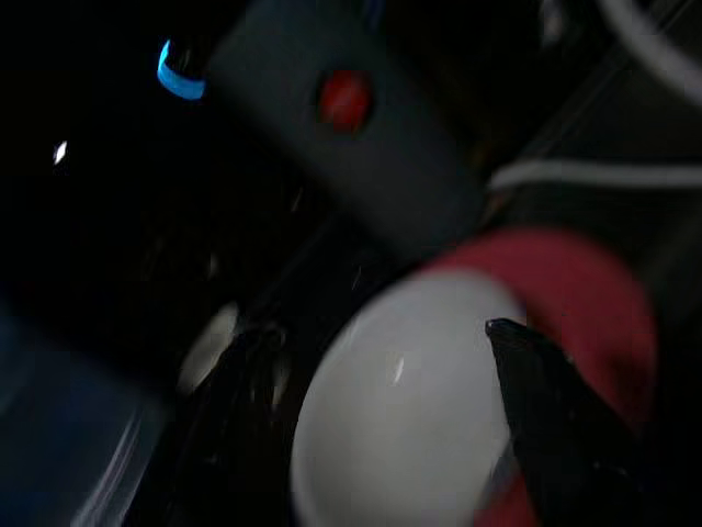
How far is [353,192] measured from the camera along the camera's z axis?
14.03 inches

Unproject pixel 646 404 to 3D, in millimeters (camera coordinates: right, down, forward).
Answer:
(117, 57, 175)

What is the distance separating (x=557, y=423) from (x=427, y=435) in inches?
7.25

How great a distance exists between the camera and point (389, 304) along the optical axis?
0.957ft

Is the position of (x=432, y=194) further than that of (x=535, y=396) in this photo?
Yes

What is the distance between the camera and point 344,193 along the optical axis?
36.2 cm

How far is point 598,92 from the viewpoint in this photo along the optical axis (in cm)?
38.8

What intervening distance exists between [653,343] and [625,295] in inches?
1.18

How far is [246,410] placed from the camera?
82 millimetres

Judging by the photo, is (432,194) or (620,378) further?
(432,194)

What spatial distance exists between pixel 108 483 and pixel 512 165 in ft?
1.338

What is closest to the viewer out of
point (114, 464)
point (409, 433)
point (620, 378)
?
point (620, 378)

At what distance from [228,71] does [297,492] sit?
0.268 metres

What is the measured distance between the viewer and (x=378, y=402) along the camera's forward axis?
0.914ft

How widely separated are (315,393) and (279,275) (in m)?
0.218

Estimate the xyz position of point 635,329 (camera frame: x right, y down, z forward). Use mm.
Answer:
(127, 30, 197)

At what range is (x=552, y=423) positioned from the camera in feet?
0.249

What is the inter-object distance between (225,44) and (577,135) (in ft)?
0.973

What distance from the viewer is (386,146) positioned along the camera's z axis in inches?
13.06

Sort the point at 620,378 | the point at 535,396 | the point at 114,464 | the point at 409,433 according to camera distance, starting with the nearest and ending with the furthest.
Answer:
the point at 535,396 → the point at 620,378 → the point at 409,433 → the point at 114,464

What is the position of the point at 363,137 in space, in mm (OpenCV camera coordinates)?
(9, -90, 325)

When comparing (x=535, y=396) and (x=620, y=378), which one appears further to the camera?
(x=620, y=378)

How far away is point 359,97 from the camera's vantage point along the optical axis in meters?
0.312
